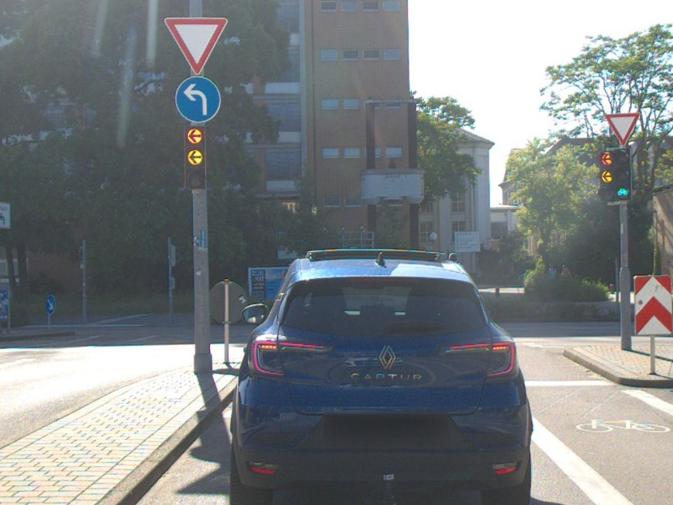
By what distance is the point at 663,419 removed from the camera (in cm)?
1013

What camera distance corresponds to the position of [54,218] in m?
50.1

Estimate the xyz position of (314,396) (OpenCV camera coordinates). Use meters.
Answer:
(-0.12, 0.75, 5.65)

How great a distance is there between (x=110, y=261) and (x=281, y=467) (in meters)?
47.6

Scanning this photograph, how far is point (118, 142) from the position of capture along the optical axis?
50.9m

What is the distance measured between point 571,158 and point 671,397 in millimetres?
62082

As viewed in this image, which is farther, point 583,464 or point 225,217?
point 225,217

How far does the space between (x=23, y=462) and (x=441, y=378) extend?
3485 mm

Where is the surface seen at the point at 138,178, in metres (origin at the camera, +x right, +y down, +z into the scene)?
(-10.12, -3.61, 53.24)

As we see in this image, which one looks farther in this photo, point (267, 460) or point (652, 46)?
point (652, 46)

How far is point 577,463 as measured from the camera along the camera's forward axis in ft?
26.1

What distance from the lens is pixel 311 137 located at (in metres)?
79.7

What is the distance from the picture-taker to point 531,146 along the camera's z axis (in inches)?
3110

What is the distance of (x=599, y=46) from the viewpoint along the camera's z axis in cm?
6630

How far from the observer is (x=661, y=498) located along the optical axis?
684 cm

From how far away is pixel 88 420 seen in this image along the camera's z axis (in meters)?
9.48

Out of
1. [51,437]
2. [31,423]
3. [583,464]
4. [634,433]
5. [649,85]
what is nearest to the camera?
[583,464]

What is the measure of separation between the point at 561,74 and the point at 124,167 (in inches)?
1269

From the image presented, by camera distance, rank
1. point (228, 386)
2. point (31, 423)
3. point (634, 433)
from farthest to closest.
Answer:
point (228, 386), point (31, 423), point (634, 433)

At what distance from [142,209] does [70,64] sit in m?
7.49

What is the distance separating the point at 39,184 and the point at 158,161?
665cm

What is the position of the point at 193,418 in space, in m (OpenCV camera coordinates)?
(-1.33, 1.48, 9.65)

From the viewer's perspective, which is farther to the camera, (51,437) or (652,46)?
(652,46)
